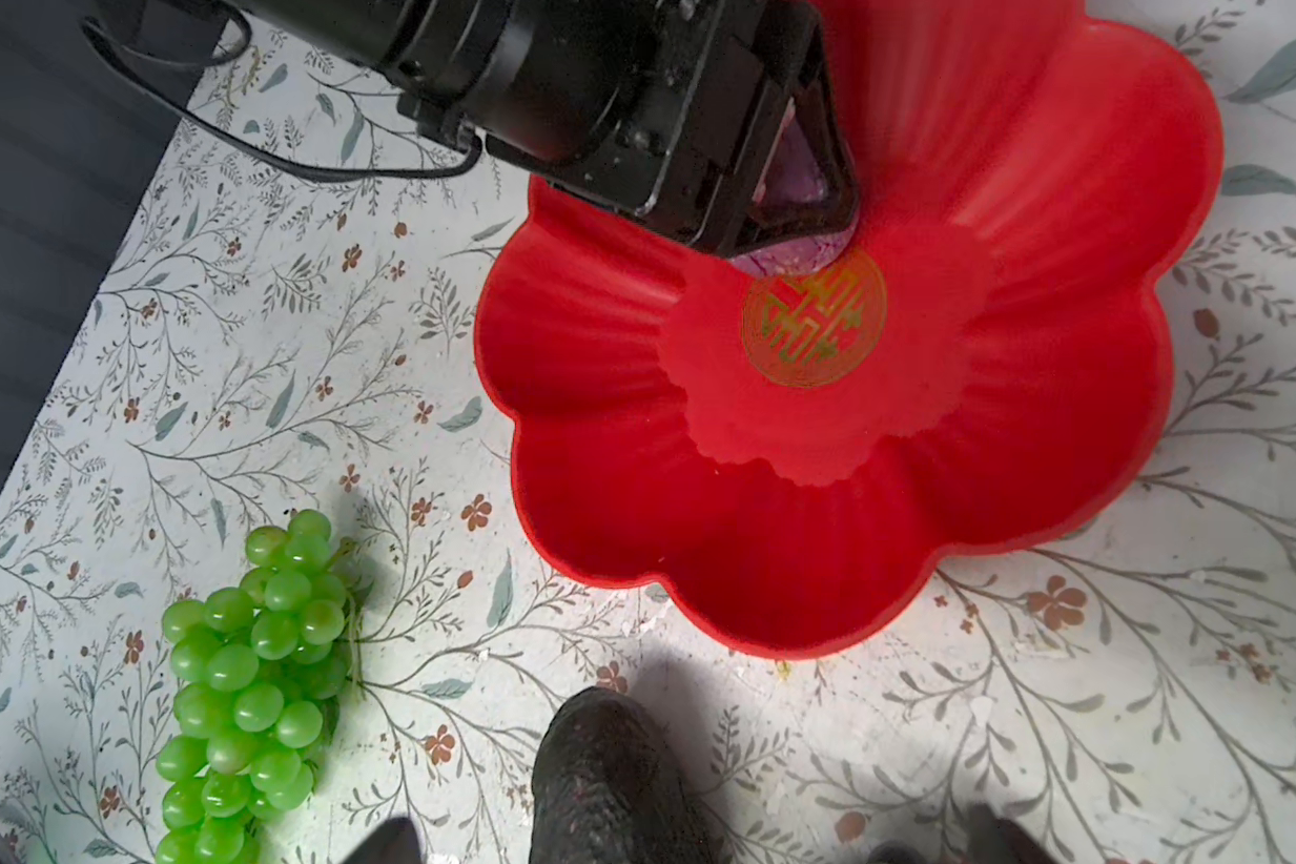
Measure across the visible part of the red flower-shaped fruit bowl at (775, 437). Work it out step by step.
True size ~ 23.0 cm
Edges: (588, 582), (1128, 28)
Size in pixels = sqrt((1128 - 588)**2 + (582 - 28)**2) = 774 px
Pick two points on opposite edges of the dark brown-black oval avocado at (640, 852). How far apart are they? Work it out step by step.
True size ~ 5.7 cm
Edges: (530, 852), (714, 852)
Size in pixels = 714 - 530 = 184 px
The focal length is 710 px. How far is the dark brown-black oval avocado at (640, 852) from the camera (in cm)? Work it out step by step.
Distance = focal length * true size / size in pixels = 710 * 5.7 / 184 = 22.0 cm
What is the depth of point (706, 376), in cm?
29.6
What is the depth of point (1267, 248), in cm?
22.4
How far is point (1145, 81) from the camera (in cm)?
20.6
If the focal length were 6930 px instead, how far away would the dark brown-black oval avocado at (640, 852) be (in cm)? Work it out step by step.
Distance = focal length * true size / size in pixels = 6930 * 5.7 / 184 = 214.7 cm
